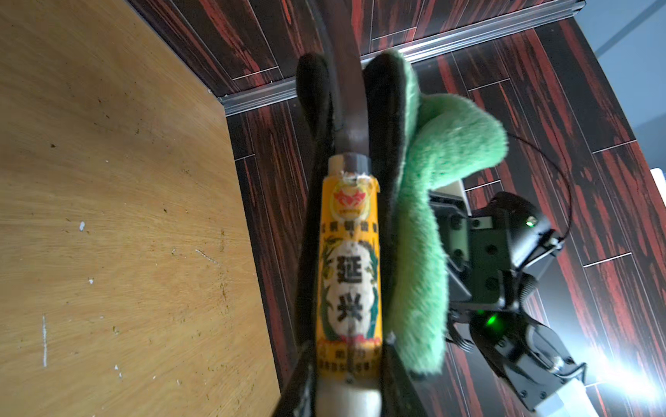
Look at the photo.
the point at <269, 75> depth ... 63.2 centimetres.
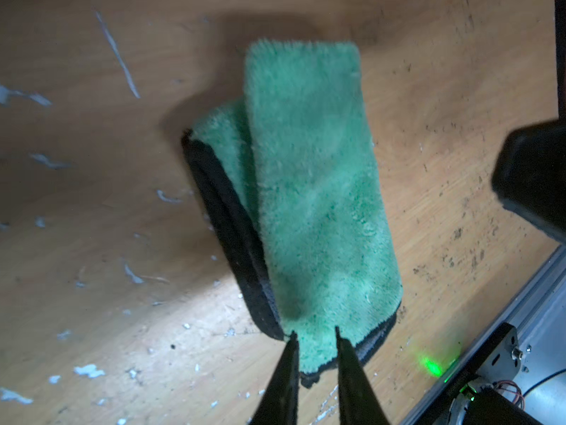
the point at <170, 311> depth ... 13.1 centimetres.
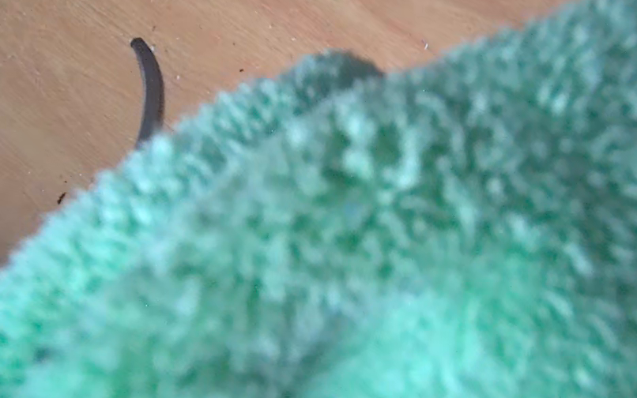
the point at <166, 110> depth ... 45.0 centimetres.
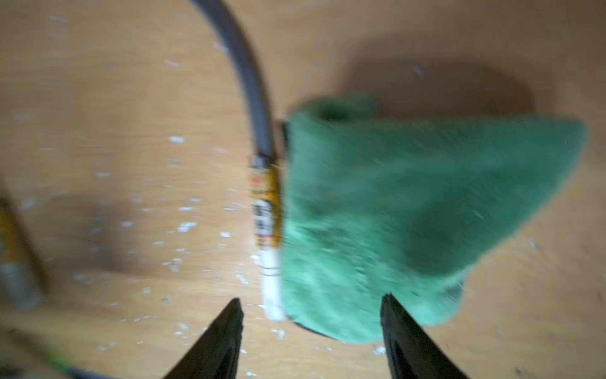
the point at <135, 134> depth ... 19.8 centimetres.
